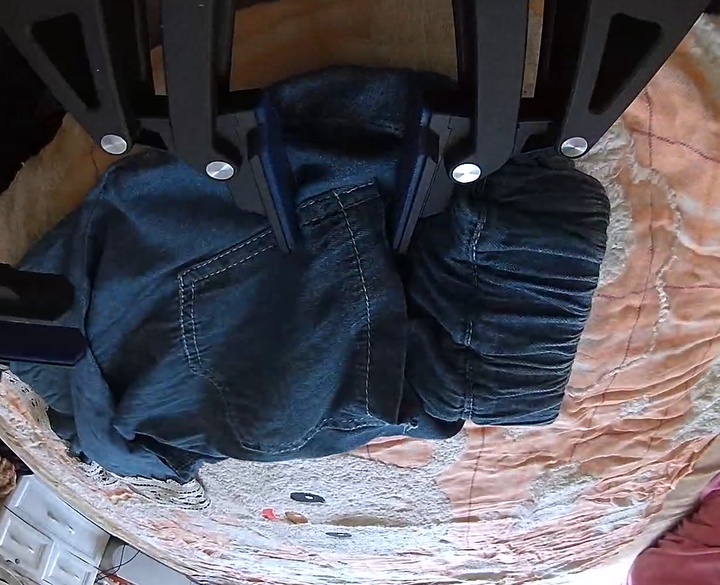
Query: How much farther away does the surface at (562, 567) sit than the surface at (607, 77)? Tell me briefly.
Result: I'd say 39.5 cm.
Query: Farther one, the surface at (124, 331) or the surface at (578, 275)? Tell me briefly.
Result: The more distant is the surface at (124, 331).
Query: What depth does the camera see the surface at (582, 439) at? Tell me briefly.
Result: Roughly 21.2 cm.
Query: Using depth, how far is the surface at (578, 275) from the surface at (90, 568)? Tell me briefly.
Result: Around 188.0 cm, point to point.
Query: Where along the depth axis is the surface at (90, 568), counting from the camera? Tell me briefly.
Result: About 87.5 cm.
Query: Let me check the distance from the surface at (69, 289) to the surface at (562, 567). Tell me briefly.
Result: 78.0 cm
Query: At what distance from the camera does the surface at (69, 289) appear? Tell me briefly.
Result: About 9.1 cm.
